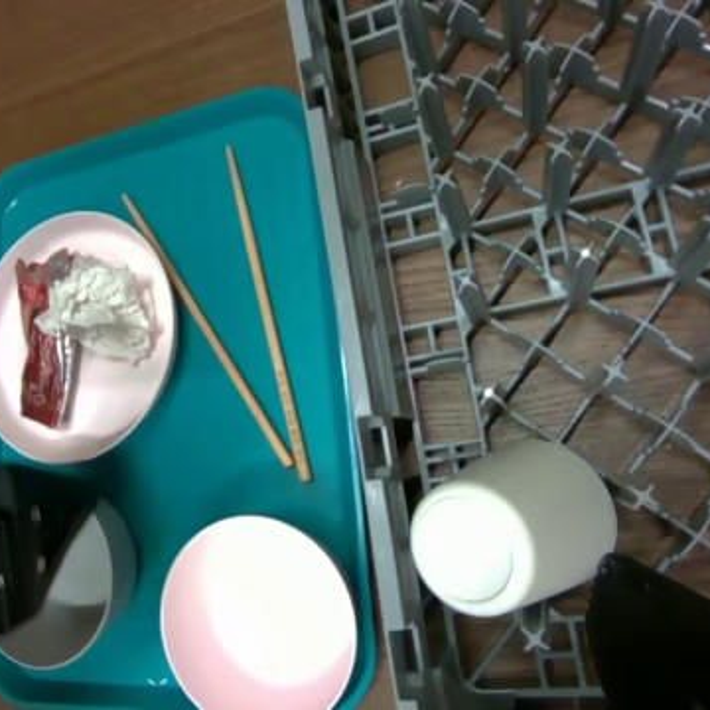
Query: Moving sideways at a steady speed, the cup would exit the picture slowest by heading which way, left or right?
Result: Left
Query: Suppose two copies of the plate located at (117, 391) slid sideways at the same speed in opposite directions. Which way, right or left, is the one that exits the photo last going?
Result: Right
